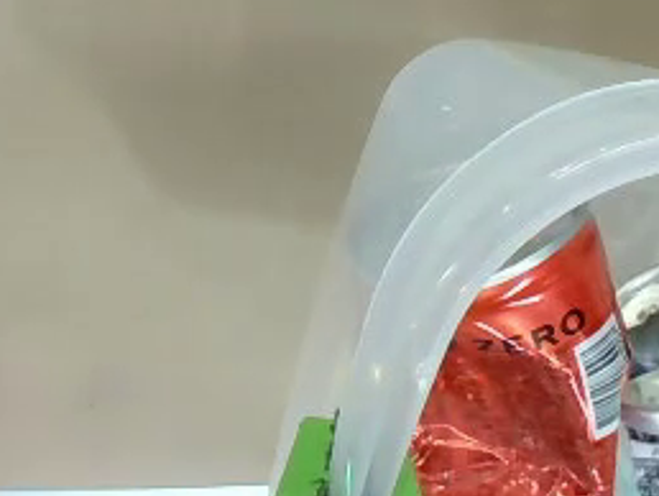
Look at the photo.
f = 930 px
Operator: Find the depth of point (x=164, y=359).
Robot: 0.342 metres.
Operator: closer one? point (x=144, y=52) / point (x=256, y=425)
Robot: Point (x=144, y=52).
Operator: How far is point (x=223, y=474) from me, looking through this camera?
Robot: 0.379 metres.
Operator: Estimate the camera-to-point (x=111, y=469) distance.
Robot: 0.365 metres.
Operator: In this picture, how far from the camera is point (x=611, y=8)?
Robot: 0.312 metres.
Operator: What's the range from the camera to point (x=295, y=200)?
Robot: 0.321 metres.
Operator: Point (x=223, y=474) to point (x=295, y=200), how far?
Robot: 0.129 metres.
